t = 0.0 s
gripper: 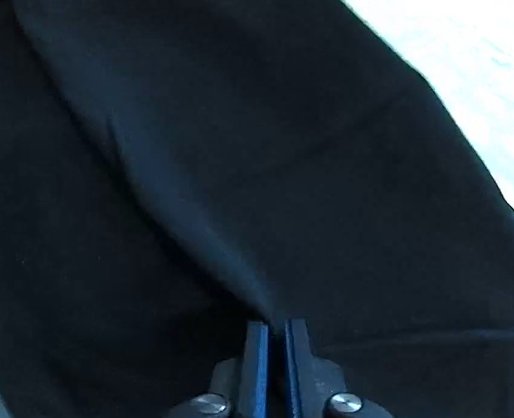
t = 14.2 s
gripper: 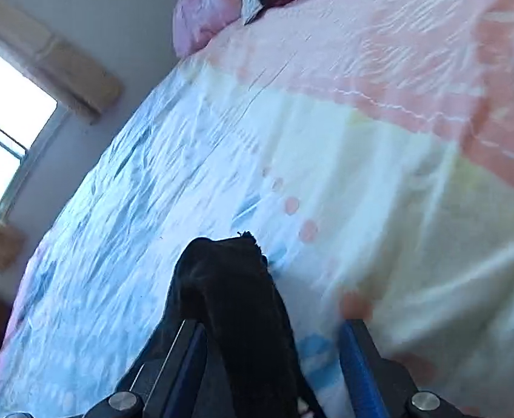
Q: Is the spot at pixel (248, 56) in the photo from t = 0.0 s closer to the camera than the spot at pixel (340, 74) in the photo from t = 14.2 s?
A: yes
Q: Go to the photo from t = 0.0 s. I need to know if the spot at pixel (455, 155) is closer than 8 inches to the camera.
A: yes
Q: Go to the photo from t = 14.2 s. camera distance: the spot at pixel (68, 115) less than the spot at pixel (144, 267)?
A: no
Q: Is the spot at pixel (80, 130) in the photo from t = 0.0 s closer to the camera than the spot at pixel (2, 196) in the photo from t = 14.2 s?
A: yes
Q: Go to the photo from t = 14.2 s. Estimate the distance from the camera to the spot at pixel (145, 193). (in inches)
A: 24.4 inches
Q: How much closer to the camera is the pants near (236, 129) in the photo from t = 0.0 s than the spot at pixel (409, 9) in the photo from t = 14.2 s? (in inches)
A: 3.4 inches
